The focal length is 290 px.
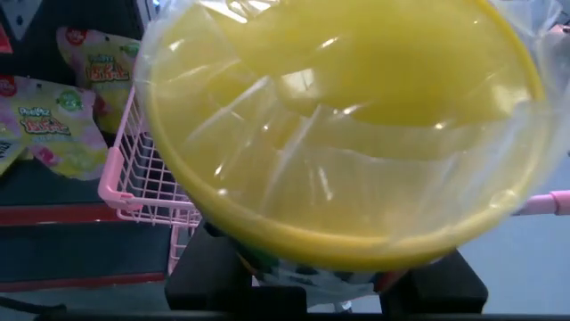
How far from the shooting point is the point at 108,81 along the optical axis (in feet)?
1.87

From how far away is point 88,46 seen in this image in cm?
54.1

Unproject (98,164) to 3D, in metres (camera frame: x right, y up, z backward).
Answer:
(-0.353, -0.005, -0.560)

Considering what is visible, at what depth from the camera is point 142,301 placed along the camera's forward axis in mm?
900

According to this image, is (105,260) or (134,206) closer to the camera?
(134,206)

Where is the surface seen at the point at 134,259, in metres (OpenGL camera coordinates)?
(-0.449, -0.294, -0.887)

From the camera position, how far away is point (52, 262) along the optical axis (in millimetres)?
851

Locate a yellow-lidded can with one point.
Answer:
(343, 134)

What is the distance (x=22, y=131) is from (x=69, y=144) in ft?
0.24

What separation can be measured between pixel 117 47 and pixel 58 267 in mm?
689

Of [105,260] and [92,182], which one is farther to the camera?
[105,260]

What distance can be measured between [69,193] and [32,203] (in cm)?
6.0

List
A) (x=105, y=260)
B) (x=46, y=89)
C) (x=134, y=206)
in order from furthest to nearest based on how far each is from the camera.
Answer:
(x=105, y=260) → (x=46, y=89) → (x=134, y=206)

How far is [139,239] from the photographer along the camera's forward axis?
0.91 meters

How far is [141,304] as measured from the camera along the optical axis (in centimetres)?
90.5

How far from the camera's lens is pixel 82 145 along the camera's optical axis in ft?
1.69

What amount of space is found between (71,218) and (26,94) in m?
0.25

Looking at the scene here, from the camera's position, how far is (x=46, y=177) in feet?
1.89
